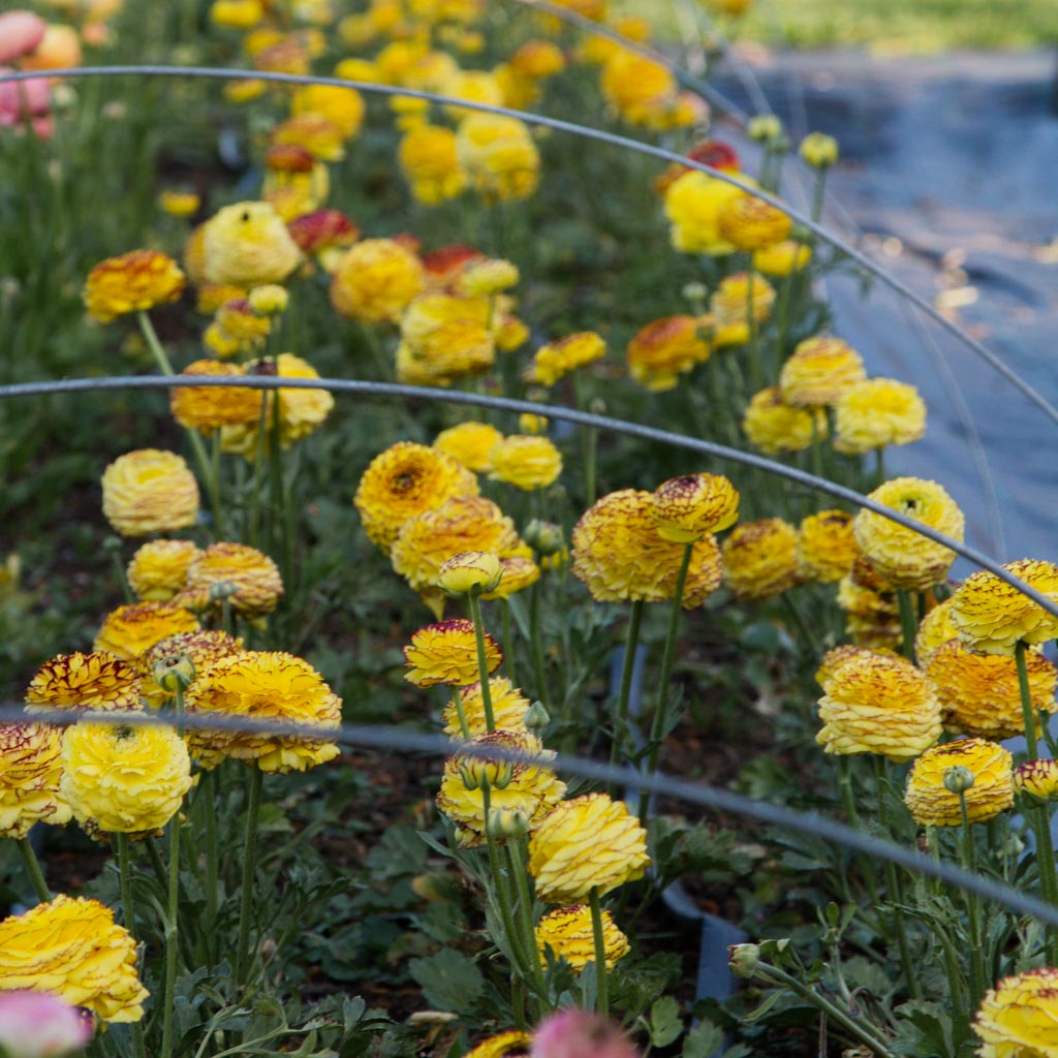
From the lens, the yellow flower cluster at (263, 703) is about 1.09 m away.
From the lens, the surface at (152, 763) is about 1.03 m away.
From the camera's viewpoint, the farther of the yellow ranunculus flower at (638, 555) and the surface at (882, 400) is the surface at (882, 400).
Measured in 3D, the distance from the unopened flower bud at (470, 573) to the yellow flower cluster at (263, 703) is 0.12 m.
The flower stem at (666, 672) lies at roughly 1.29 m from the camera.
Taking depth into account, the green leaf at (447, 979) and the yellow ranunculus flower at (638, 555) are 0.26 m apart.
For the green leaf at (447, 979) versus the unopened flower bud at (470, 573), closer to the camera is the unopened flower bud.
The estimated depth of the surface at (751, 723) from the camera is 1.71 m.
